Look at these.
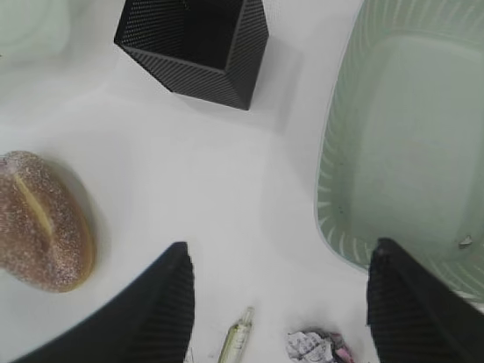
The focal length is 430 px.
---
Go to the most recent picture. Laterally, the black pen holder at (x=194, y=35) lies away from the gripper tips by 66 millimetres left.
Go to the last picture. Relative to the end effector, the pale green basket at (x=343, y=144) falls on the right.
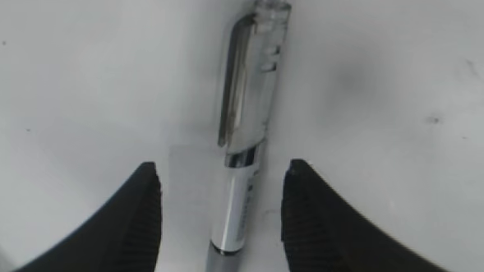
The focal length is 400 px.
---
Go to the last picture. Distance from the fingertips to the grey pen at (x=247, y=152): 11 millimetres.
